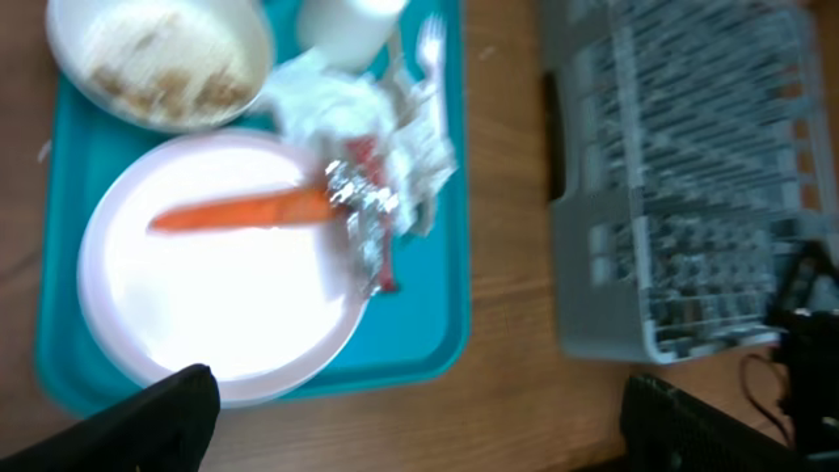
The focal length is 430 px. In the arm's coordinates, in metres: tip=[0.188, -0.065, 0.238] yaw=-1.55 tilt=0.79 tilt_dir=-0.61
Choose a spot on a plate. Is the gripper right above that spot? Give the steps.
Plate: pixel (237, 300)
Spot straight below the gripper: (243, 329)
Offset right in the image ~ -0.005 m
Offset up in the image ~ 0.020 m
Image right, in the arm's axes = (cos(yaw), sin(yaw)) = (cos(-1.55), sin(-1.55)) = (0.021, -1.000)
Image up, in the arm's axes = (-sin(yaw), cos(yaw)) = (1.000, 0.021)
Move = offset right * image right + offset up * image up = -0.005 * (0.021, -1.000) + 0.020 * (1.000, 0.021) = (0.020, 0.005) m
New position = tip + move = (0.188, -0.065) + (0.020, 0.005) = (0.208, -0.060) m
Distance to move = sqrt(0.020**2 + 0.005**2) = 0.021 m
Lined up (within 0.02 m)? 0.021 >= 0.02, so no
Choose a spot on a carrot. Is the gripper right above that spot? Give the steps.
Carrot: pixel (295, 207)
Spot straight below the gripper: (243, 329)
Offset right in the image ~ 0.025 m
Offset up in the image ~ 0.086 m
Image right, in the arm's axes = (cos(yaw), sin(yaw)) = (cos(-1.55), sin(-1.55)) = (0.021, -1.000)
Image up, in the arm's axes = (-sin(yaw), cos(yaw)) = (1.000, 0.021)
Move = offset right * image right + offset up * image up = 0.025 * (0.021, -1.000) + 0.086 * (1.000, 0.021) = (0.087, -0.023) m
New position = tip + move = (0.188, -0.065) + (0.087, -0.023) = (0.275, -0.088) m
Distance to move = sqrt(0.087**2 + (-0.023)**2) = 0.090 m
Lined up (within 0.02 m)? 0.090 >= 0.02, so no
